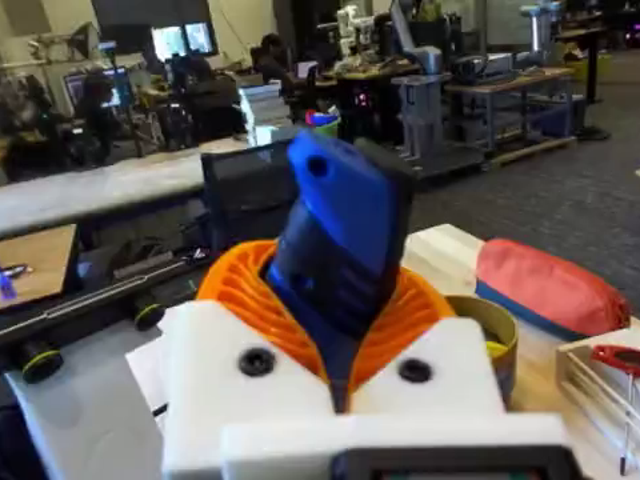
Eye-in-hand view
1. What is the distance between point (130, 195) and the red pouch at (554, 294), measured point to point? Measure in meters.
~1.917 meters
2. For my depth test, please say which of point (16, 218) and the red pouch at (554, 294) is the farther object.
That's point (16, 218).
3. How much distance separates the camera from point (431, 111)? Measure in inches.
Point (431, 111) sits about 168.4 inches away.
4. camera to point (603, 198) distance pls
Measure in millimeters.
Approximately 3324 millimeters.
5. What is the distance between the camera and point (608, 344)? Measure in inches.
The camera is 20.3 inches from point (608, 344).
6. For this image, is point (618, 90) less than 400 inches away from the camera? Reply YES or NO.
YES
